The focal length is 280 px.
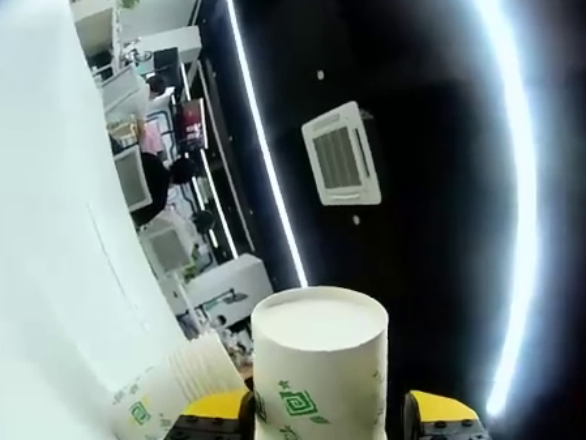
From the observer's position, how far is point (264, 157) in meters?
4.209

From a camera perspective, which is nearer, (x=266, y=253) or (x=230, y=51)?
(x=230, y=51)

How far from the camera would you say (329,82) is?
8.597ft

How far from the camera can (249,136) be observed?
15.619 feet

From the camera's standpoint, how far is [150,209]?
2022mm

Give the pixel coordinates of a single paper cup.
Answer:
(319, 387)

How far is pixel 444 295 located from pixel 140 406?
2528mm

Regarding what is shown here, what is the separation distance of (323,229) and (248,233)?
300.6 cm

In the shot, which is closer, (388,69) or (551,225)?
(551,225)

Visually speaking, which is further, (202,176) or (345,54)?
(202,176)

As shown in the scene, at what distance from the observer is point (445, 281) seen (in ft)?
6.879

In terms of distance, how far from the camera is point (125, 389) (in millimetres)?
167

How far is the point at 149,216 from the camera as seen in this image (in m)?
2.039

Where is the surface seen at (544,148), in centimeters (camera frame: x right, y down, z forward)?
(145.0, -53.2, 110.9)

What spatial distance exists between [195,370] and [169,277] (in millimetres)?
2730

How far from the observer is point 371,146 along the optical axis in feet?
7.588

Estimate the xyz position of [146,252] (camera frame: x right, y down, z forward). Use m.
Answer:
(-1.316, 0.231, 2.228)

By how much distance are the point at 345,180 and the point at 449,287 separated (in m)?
1.413
